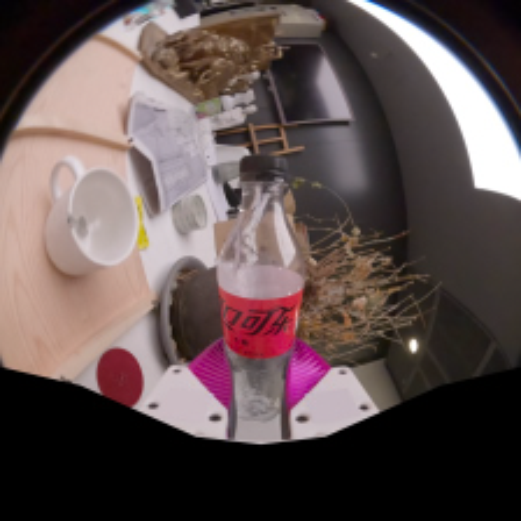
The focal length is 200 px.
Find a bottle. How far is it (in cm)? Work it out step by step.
Position in the image: (261, 266)
Endpoints: (219, 291), (301, 291)
Span in the image = 301 - 219 = 82 px
Real span ≈ 3.9 cm
Distance = focal length × real span / span in the image = 200 × 3.9 / 82 = 9.5 cm
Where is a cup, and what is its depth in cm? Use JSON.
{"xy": [91, 226], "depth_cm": 17.1}
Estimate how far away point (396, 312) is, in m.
2.79
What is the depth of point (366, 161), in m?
2.07
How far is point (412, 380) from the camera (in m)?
2.00
